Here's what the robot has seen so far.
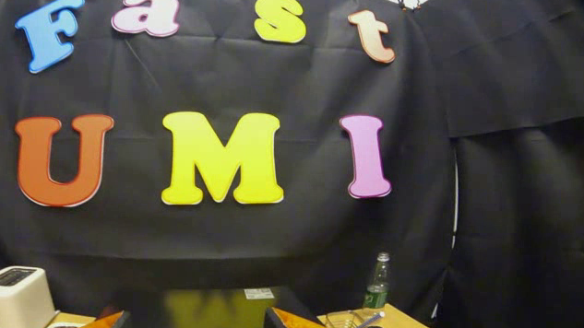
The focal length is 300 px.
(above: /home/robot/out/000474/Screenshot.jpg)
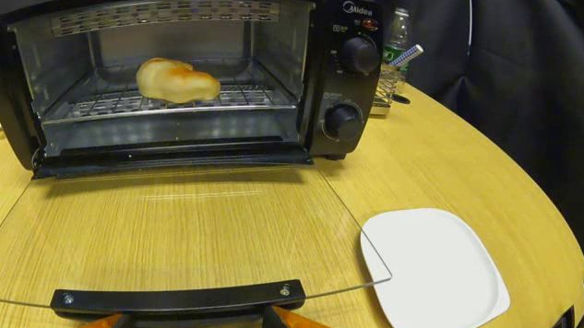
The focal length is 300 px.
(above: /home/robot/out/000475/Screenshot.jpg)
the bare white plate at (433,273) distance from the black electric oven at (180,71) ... 30 centimeters
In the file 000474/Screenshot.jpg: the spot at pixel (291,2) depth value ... 104 centimeters
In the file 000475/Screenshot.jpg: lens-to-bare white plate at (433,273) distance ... 21 centimeters
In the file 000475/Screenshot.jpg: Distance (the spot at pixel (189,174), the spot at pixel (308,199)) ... 12 centimeters
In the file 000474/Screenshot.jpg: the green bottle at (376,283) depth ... 70 centimeters
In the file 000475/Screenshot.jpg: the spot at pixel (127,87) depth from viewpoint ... 36 centimeters
